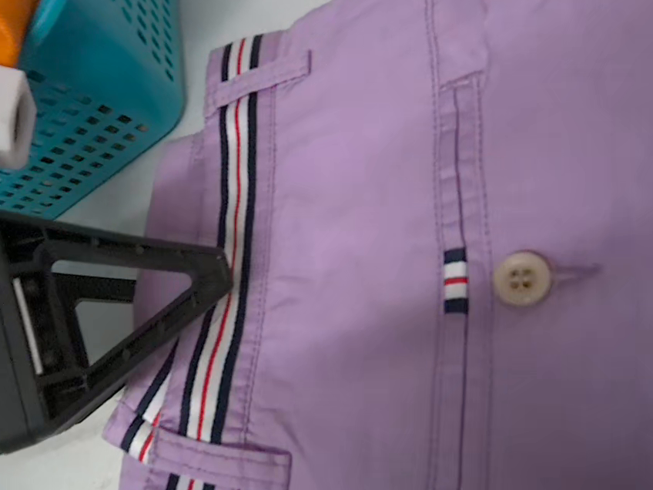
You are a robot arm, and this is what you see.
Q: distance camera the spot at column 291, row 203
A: 22.4cm
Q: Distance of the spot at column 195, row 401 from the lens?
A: 20.2cm
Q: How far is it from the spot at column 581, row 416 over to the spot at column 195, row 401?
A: 13.3cm
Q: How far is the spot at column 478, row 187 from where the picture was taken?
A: 18.7cm
